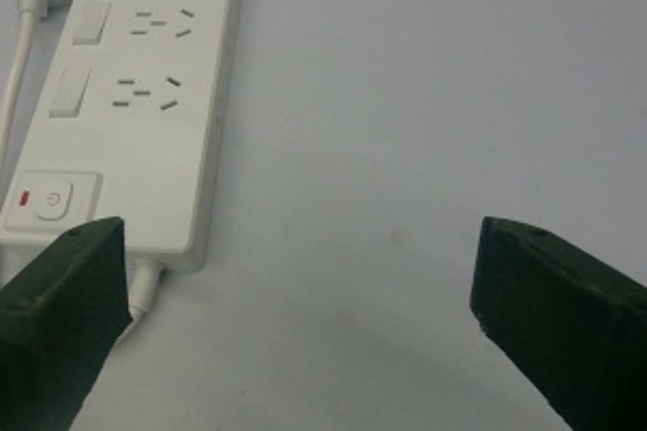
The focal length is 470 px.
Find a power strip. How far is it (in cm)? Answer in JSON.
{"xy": [118, 155], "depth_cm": 20.6}
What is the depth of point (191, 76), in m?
0.221
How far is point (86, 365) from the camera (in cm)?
7.9
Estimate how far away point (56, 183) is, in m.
0.200
